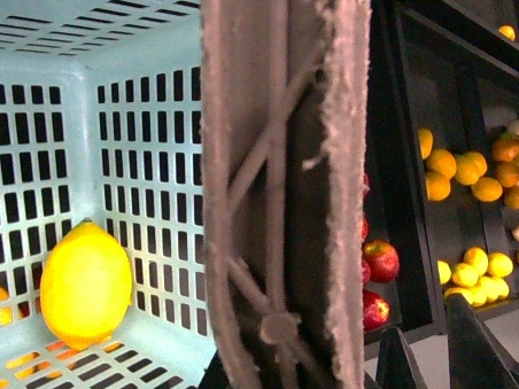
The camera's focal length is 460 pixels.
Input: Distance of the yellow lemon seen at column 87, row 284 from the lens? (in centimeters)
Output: The camera is 32.1 cm from the yellow lemon seen at column 87, row 284.
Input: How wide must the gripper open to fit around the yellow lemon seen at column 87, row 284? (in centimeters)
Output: About 7.1 cm, judging by the image.
